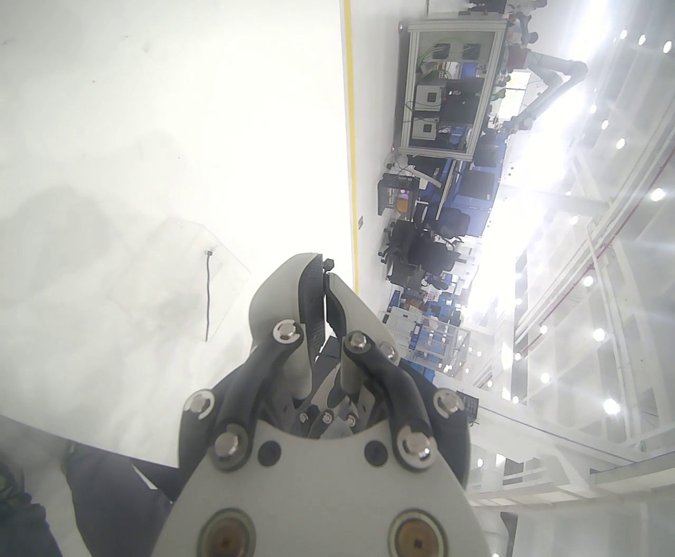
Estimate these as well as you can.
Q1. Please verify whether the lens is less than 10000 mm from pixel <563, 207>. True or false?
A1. true

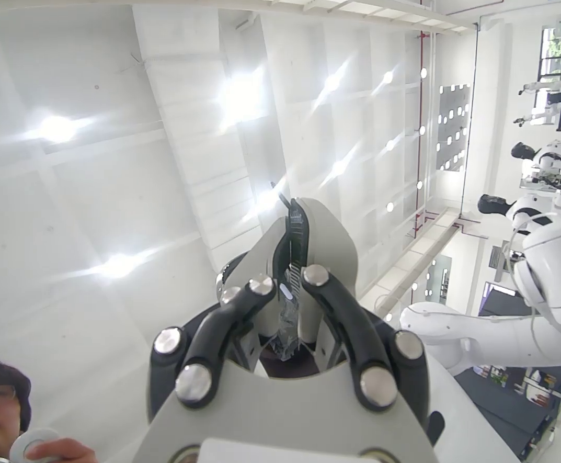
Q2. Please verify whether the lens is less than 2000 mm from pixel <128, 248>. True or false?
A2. false

